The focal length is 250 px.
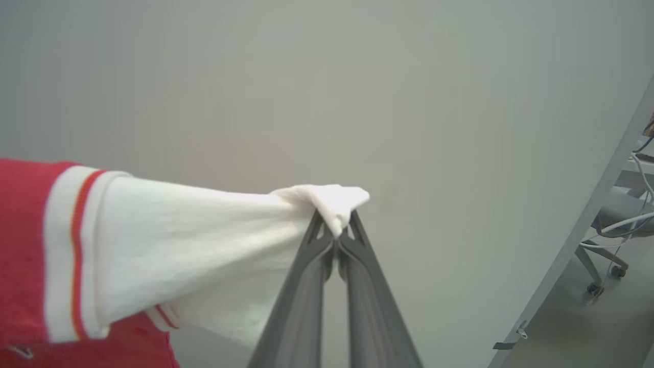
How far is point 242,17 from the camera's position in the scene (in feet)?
0.89

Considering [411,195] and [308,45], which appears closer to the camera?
[308,45]

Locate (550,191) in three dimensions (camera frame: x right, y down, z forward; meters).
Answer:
(0.326, 0.014, 0.356)

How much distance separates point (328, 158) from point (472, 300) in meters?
0.37

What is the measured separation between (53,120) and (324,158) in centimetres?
36.4

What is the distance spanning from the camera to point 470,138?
32.8 cm

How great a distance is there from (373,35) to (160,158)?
31.6 centimetres

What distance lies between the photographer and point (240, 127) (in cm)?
32.1

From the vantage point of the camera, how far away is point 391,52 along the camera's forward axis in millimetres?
288

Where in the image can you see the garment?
(194, 245)

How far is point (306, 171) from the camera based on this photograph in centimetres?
34.5

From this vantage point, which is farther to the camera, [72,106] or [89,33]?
[72,106]

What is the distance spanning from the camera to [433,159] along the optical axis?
13.30 inches

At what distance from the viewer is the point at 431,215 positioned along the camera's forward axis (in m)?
0.37

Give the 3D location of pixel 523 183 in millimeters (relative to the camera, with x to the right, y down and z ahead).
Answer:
(282, 2, 353)

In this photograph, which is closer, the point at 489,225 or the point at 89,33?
the point at 89,33

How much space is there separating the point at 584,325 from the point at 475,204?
4.649ft

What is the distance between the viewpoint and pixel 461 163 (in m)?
0.34
